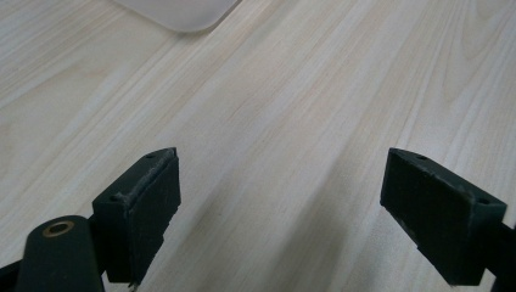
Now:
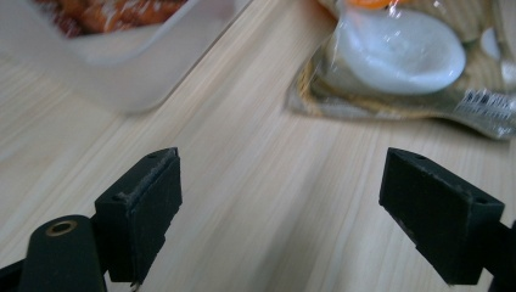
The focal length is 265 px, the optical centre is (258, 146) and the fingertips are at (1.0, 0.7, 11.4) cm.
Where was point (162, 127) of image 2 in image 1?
[213, 50]
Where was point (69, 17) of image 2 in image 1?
out of view
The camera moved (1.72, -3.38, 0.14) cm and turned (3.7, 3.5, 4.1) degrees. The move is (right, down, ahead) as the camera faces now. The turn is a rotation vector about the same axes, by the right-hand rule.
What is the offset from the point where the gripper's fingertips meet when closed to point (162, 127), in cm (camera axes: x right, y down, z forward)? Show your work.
Same point in image 1: (213, 50)
Lens distortion: small
Corrected for the turn = (213, 50) rotated by (-3.7, -3.5, -4.1) degrees = (191, 72)
Parallax in y = 72 − 127 = -55 px
Pixels from centre = 72 − 146 = -74 px
Depth = (focal length × move down − pixels from centre × move ahead) / parallax = (265 × (-3.38) − (-74) × 0.14) / (-55) = (-895.7 − (-10.36)) / (-55) = -885.34 / (-55) = 16.1 cm
Right of the camera = (x − centre x) × depth / focal length = (162 − 258) × 16.1 / 265 = -5.8 cm
Down from the camera = (y − centre y) × depth / focal length = (127 − 146) × 16.1 / 265 = -1.2 cm
Offset = (right, down, depth) − fingertips = (-5.8, -1.2, 16.1) − (1.0, 0.7, 11.4) = (-6.8, -1.9, 4.7) cm
Would closing now pinch that exact spot? no
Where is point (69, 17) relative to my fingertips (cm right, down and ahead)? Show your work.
Same point in image 1: out of view, so can't triangulate
Depth by eye ≈ 17.0 cm
Right of the camera = (x − centre x) × depth / focal length = (69 − 258) × 17.0 / 265 = -12.1 cm
Down from the camera = (y − centre y) × depth / focal length = (17 − 146) × 17.0 / 265 = -8.3 cm
Offset = (right, down, depth) − fingertips = (-12.1, -8.3, 17.0) − (1.0, 0.7, 11.4) = (-13.1, -9.0, 5.6) cm
Would closing now pinch that exact spot? no
